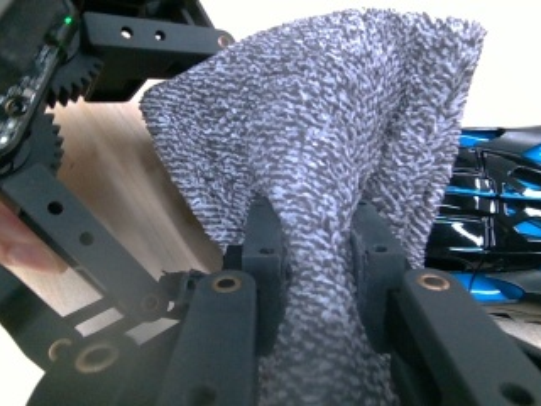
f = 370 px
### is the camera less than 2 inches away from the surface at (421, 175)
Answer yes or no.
no

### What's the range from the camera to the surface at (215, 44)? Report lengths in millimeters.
The camera is 125 millimeters from the surface at (215, 44).

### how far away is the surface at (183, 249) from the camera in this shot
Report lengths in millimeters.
About 151 millimeters.

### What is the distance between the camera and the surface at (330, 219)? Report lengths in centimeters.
About 8.0 centimeters.

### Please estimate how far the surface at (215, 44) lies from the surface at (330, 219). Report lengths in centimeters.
Somewhere around 8.0 centimeters.

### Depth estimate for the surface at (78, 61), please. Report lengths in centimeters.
About 10.2 centimeters.

